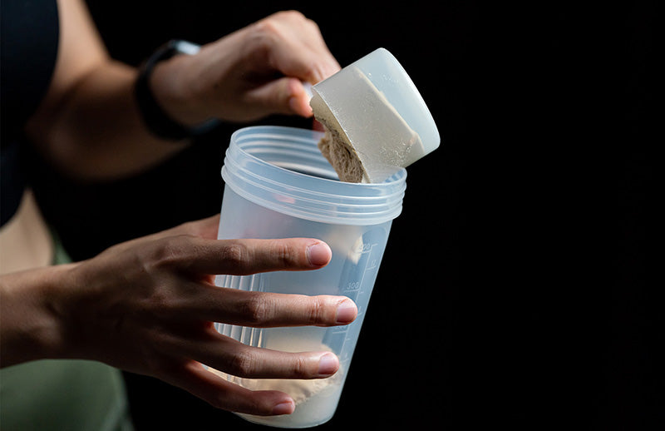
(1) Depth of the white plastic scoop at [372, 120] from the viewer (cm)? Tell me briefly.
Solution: Maybe 39.5 centimeters.
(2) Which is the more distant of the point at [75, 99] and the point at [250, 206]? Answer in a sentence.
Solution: I think the point at [75, 99].
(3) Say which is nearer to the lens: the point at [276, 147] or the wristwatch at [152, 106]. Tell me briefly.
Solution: The point at [276, 147], it seems.
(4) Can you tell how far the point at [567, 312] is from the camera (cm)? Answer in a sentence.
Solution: I'd estimate 59.5 centimeters.
